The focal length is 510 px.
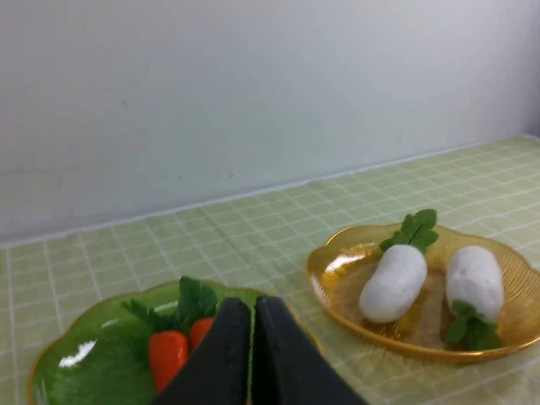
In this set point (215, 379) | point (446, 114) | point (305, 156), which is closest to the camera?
point (215, 379)

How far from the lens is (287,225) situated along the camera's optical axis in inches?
29.53

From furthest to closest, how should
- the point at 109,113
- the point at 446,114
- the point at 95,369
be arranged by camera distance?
1. the point at 446,114
2. the point at 109,113
3. the point at 95,369

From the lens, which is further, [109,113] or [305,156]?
[305,156]

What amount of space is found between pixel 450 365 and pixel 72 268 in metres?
0.460

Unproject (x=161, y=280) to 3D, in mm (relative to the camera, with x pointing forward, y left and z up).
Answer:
(618, 134, -97)

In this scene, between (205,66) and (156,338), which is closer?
(156,338)

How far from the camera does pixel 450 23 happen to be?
3.062 ft

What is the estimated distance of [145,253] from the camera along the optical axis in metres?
0.677

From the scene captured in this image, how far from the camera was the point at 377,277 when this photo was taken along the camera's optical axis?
0.538 metres

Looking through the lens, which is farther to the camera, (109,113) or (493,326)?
(109,113)

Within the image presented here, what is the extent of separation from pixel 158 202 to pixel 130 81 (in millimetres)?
196

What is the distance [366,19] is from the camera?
0.852 meters

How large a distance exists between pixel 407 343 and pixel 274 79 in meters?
0.472

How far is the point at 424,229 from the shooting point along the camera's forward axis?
2.073 ft

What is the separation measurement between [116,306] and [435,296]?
0.352 meters

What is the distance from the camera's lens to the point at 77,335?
1.548 ft

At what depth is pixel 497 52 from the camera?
1010mm

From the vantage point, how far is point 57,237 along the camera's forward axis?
0.723 meters

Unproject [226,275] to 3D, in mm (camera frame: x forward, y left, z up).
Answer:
(628, 54, -91)

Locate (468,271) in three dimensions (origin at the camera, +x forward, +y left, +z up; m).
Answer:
(0.540, -0.205, -0.072)

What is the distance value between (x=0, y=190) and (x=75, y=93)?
17.1 cm

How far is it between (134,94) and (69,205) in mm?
191
